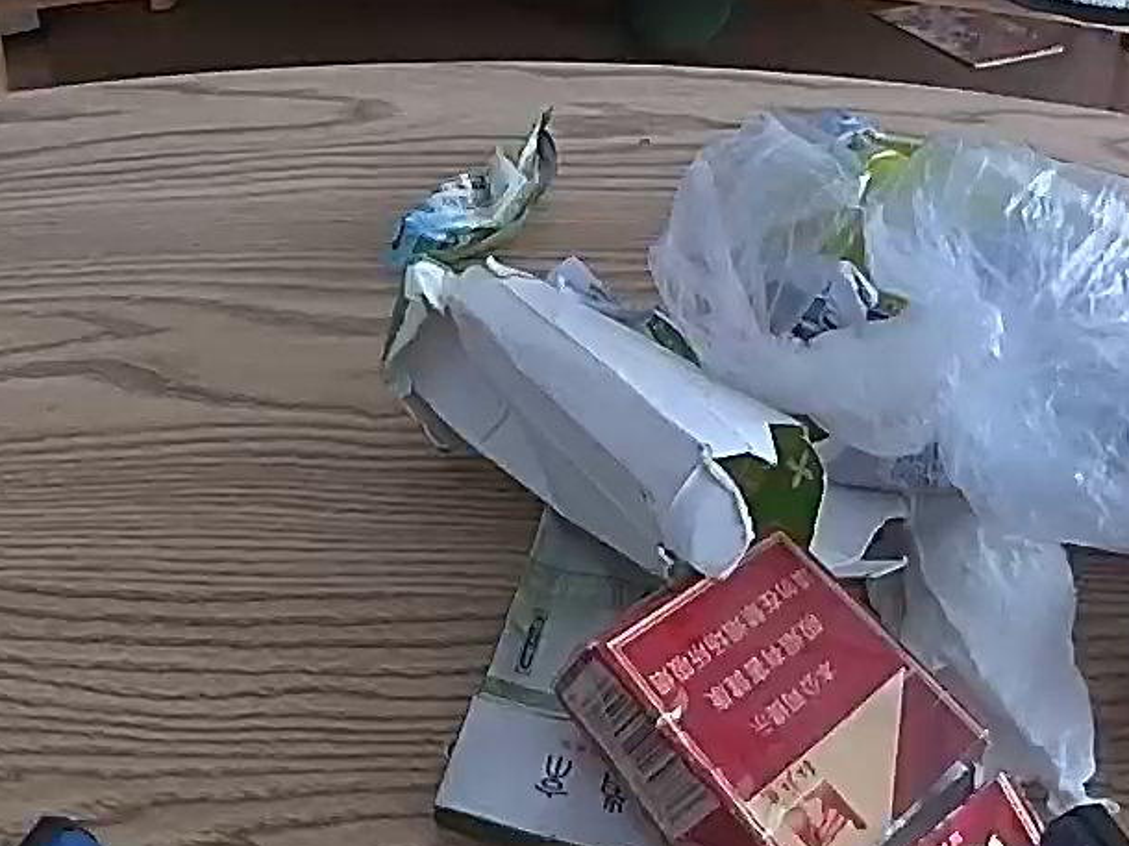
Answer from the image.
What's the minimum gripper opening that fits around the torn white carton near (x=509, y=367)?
4.0cm

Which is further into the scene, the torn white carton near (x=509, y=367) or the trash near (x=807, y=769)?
the torn white carton

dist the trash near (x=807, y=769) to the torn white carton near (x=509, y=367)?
10.5cm

